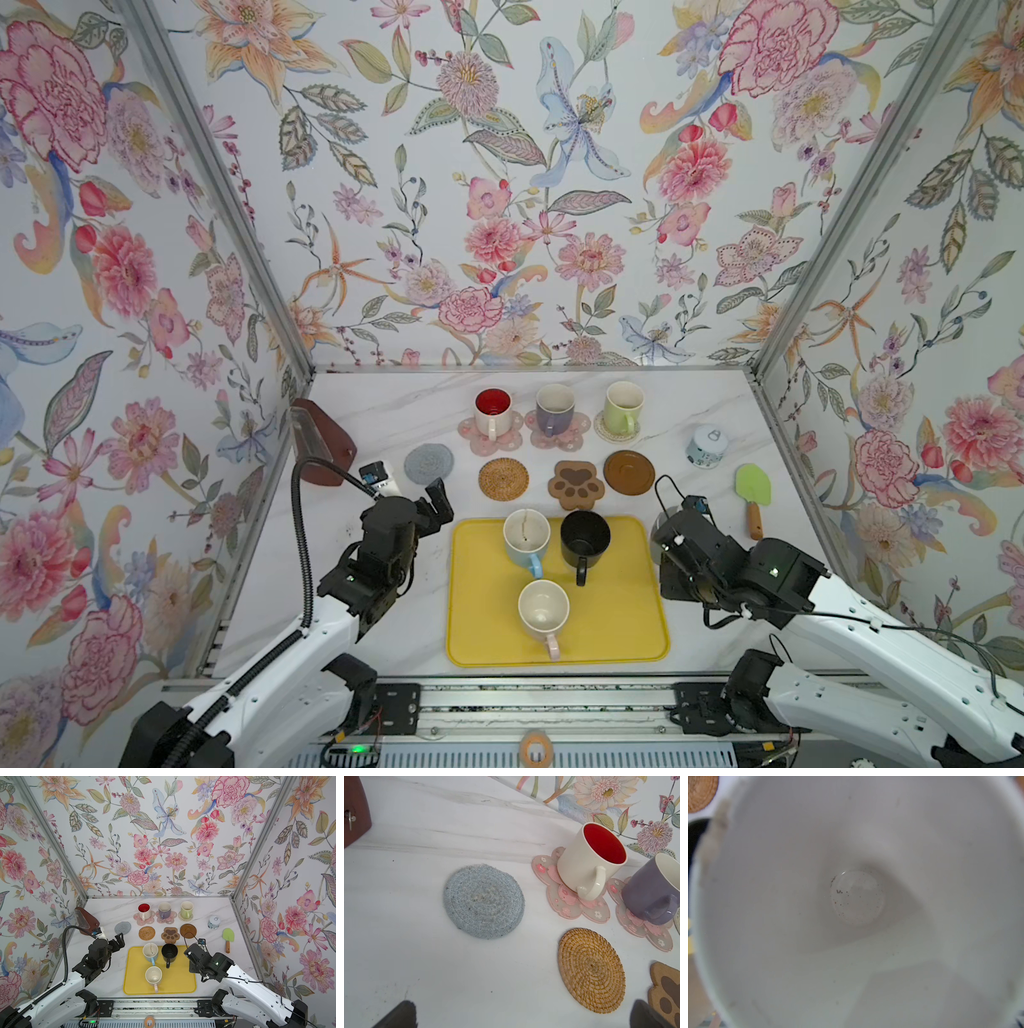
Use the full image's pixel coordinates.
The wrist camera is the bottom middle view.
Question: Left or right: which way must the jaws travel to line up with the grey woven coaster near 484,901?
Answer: left

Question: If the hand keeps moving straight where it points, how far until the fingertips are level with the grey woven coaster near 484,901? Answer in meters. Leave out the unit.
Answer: 0.189

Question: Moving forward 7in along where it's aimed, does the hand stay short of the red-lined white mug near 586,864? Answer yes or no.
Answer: yes

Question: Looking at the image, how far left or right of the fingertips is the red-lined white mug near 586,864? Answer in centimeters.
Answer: right by 9.7

